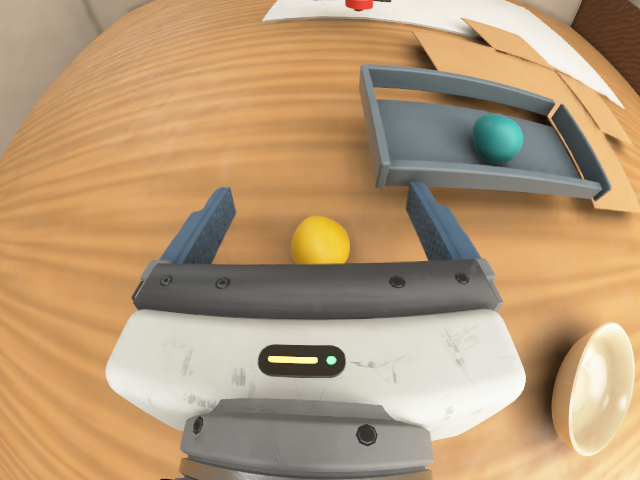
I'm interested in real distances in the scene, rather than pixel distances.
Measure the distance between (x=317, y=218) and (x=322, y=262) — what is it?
0.094ft

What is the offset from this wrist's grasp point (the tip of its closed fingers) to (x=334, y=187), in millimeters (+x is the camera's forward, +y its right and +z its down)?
(56, 13, -17)

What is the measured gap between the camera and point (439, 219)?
0.12 m

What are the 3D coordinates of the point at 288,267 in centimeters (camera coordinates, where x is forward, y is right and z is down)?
(7.8, -0.9, 0.8)

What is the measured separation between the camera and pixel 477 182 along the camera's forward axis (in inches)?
6.08

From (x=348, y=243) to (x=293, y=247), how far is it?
3.6 centimetres

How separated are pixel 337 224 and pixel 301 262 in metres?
0.04

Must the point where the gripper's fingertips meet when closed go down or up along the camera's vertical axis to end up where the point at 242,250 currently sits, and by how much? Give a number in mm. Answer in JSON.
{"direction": "down", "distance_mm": 35}

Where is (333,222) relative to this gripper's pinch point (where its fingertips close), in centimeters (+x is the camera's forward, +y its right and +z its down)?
(1.0, 0.9, 1.6)

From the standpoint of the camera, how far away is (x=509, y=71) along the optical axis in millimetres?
259

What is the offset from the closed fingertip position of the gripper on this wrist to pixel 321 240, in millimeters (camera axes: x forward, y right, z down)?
(-3, 1, 27)

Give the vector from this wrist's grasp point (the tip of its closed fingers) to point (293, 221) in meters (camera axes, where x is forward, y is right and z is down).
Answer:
(0.045, -0.020, 0.012)

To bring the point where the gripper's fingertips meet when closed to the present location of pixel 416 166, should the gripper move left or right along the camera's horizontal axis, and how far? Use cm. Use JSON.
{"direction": "right", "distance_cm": 5.8}

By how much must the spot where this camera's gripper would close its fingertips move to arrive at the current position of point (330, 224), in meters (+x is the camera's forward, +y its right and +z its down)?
(0.006, 0.007, 0.017)

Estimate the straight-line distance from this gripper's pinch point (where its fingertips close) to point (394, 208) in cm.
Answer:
7.6

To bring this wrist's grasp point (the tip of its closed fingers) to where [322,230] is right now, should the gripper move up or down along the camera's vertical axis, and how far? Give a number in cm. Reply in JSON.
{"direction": "down", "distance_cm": 2.1}

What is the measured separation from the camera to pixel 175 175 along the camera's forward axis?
234 millimetres

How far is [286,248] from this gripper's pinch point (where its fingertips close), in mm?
55

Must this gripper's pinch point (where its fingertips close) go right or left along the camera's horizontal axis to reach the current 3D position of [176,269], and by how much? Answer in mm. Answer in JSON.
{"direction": "left", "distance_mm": 47}

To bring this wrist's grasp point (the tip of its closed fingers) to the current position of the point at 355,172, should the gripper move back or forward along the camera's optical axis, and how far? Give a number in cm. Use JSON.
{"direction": "forward", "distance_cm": 6.1}
